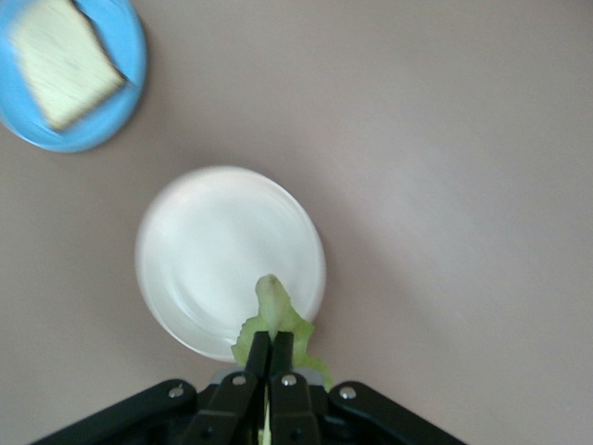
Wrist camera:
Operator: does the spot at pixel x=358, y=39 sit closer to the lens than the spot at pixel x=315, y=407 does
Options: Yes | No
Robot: No
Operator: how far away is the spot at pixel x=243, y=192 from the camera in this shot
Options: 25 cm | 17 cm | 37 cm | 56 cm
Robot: 37 cm
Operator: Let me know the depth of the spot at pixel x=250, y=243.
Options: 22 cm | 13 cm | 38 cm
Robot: 38 cm
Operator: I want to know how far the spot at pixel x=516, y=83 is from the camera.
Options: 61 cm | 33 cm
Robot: 33 cm
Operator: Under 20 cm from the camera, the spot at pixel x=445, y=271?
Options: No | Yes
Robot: No
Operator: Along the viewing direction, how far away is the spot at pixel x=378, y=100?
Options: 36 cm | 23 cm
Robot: 36 cm
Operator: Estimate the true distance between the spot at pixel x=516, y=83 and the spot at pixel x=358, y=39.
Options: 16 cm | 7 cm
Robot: 16 cm
